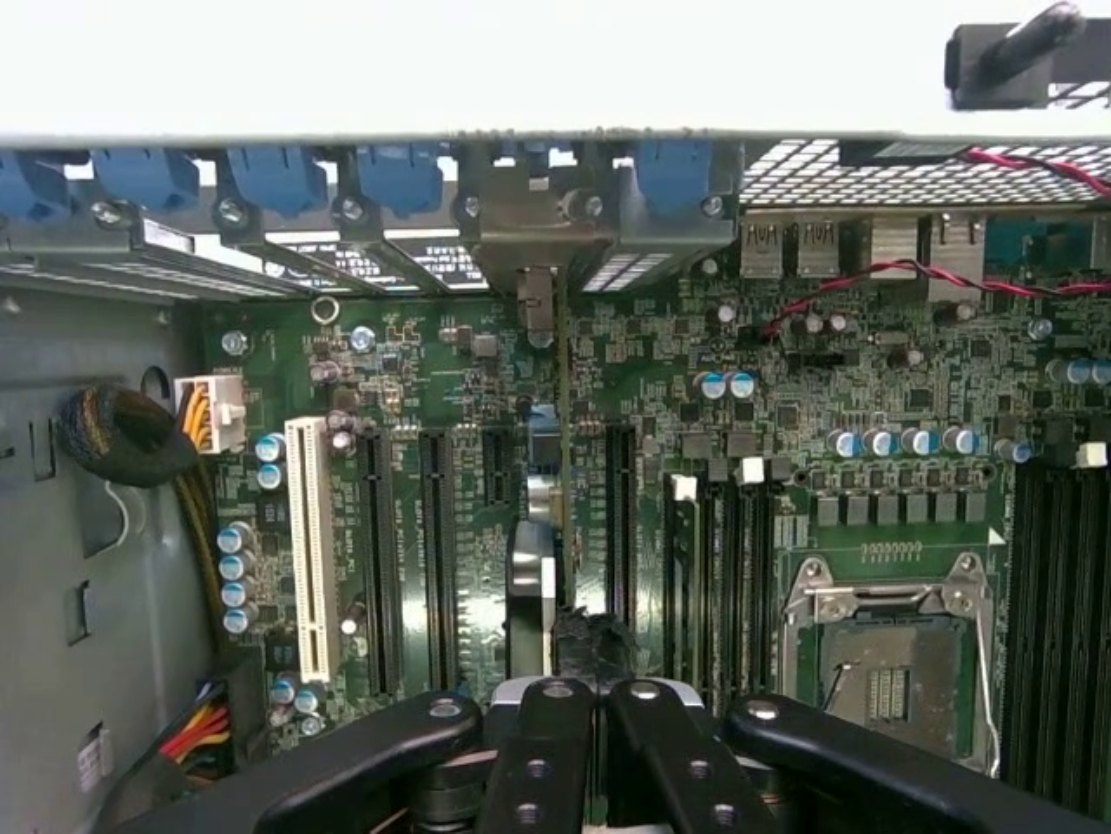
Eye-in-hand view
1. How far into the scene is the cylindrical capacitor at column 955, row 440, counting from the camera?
0.228 m
